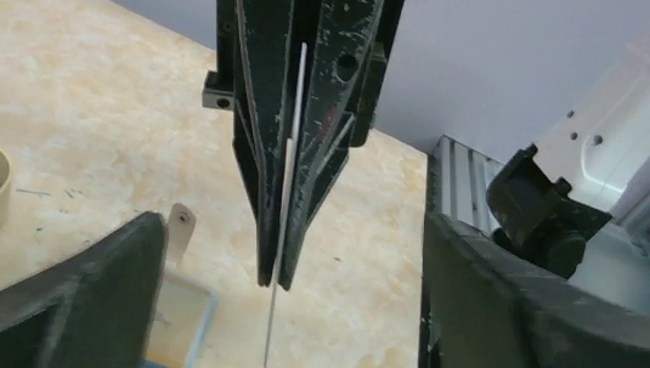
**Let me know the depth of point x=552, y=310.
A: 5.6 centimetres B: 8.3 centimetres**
B

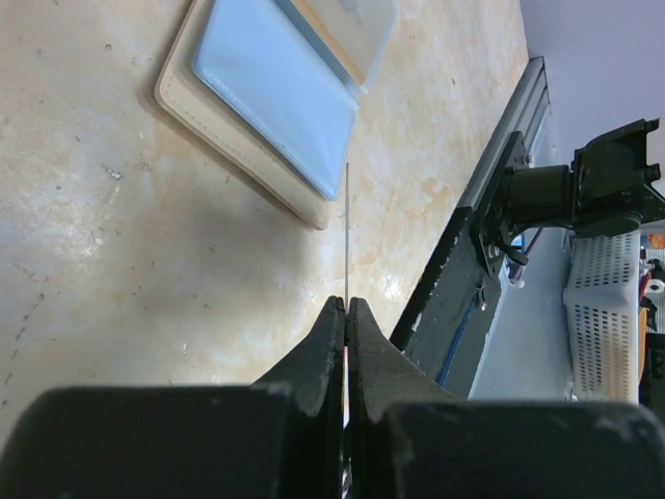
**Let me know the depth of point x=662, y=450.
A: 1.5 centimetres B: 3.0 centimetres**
B

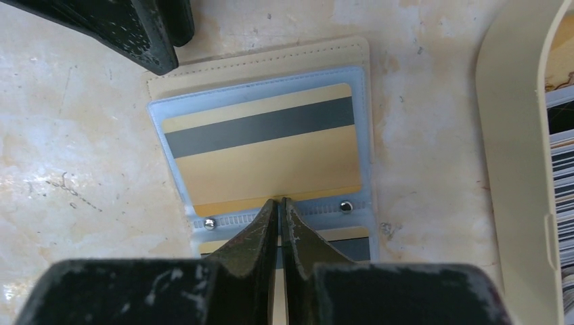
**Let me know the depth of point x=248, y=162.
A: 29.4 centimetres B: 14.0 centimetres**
B

